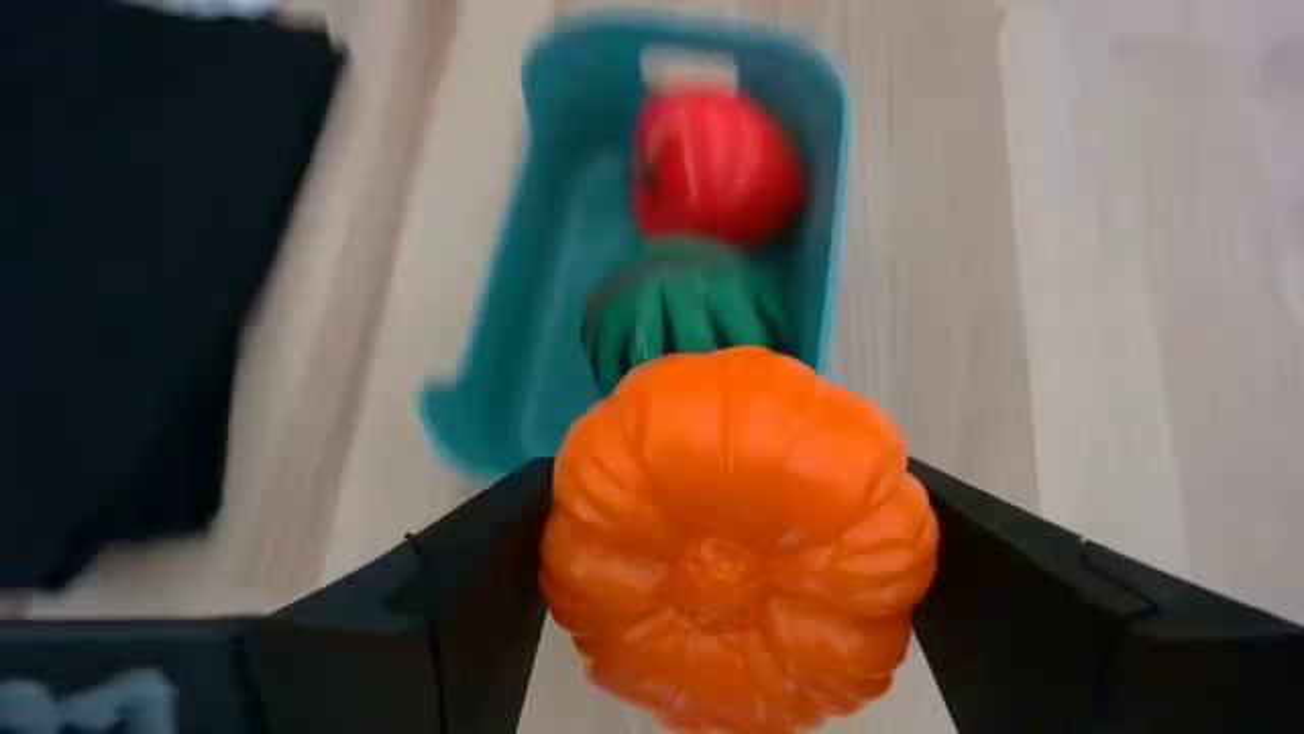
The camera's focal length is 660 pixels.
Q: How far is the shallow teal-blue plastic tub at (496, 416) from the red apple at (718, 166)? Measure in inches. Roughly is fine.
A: ~4 in
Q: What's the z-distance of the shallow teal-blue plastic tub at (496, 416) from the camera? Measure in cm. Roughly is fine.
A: ~21 cm
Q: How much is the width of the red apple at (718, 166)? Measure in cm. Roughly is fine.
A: ~5 cm
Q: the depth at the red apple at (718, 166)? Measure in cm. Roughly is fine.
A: ~20 cm
